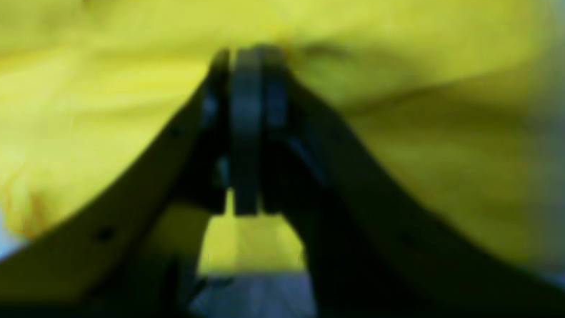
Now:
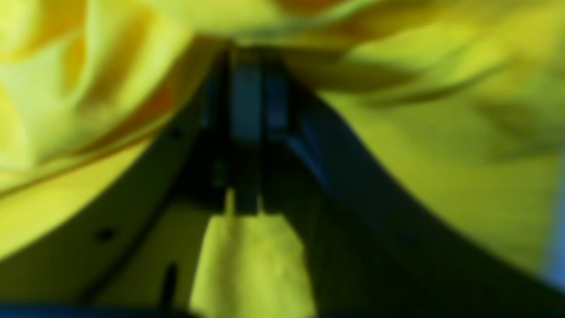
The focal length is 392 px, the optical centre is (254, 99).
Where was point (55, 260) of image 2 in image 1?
on the gripper
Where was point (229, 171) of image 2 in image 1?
on the gripper
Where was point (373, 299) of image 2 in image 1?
on the gripper
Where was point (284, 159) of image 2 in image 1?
on the gripper
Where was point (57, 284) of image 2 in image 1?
on the gripper
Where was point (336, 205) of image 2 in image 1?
on the gripper
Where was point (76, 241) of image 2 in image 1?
on the gripper
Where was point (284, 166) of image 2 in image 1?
on the gripper
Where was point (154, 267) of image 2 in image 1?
on the gripper
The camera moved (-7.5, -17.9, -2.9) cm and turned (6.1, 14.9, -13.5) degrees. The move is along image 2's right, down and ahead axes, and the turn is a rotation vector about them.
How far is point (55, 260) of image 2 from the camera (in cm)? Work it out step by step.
In image 1: it moves with the camera, so can't triangulate
Estimated depth ≈ 5.3 cm
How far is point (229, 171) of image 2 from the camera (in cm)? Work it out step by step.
In image 1: it moves with the camera, so can't triangulate
Estimated depth ≈ 9.6 cm
